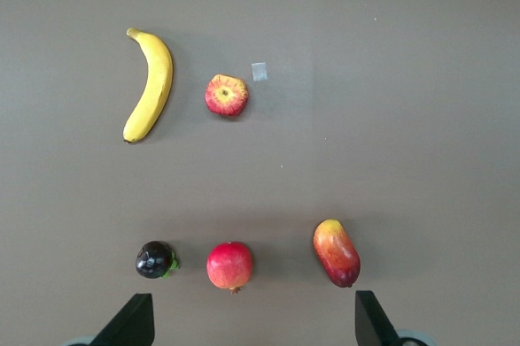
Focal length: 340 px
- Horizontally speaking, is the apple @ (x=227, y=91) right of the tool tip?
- no
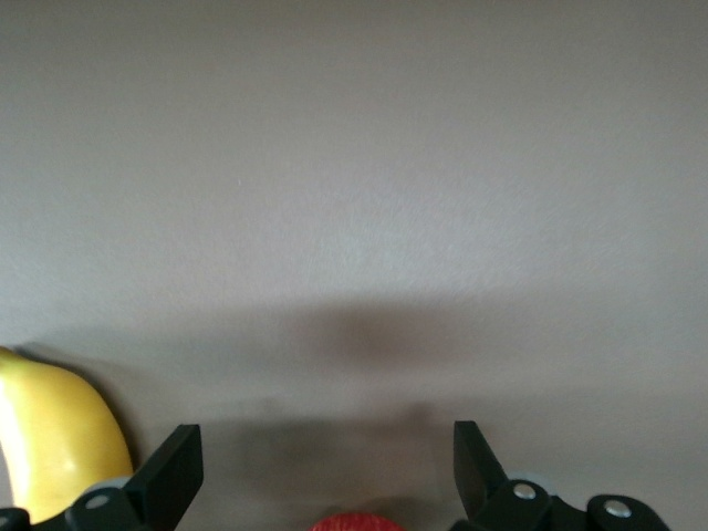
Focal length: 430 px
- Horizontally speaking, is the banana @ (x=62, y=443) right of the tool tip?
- no
